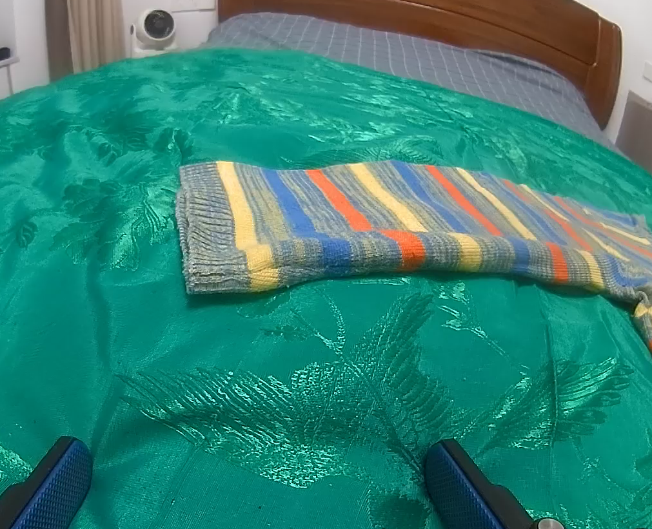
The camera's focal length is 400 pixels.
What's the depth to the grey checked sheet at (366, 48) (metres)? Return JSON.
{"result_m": 1.196}
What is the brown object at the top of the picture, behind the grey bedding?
A bed headboard
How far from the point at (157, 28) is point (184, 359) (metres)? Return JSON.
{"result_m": 2.037}
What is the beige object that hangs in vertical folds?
It appears to be a curtain.
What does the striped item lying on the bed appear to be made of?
Knitted fabric
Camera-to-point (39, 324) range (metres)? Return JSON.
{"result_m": 0.100}
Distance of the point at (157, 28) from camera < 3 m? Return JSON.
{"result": true}
